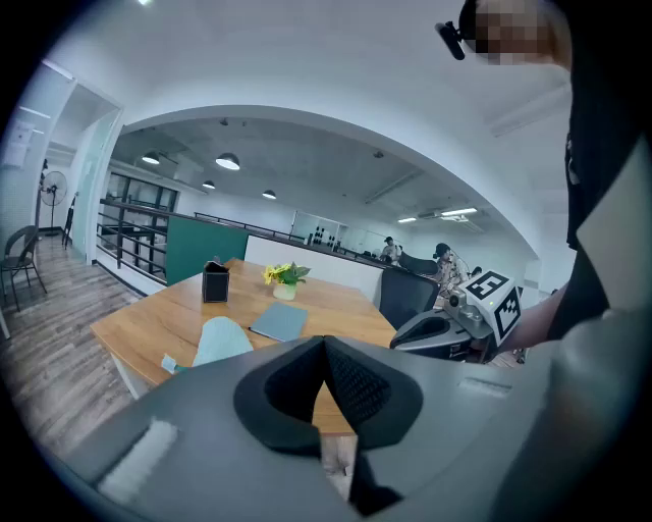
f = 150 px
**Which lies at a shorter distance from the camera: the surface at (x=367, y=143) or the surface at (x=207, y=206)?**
surface at (x=367, y=143)

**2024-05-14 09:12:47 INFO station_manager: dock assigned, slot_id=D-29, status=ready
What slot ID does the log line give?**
The log line gives the slot ID as D-29.

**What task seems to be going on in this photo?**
Someone seems to be using hand-held grippers to handle things at a table.

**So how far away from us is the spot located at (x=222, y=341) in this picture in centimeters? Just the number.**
28

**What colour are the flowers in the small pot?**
Yellow

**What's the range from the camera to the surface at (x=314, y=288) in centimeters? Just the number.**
95

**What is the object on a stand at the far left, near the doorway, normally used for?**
It is a fan, used to move air and cool a room.

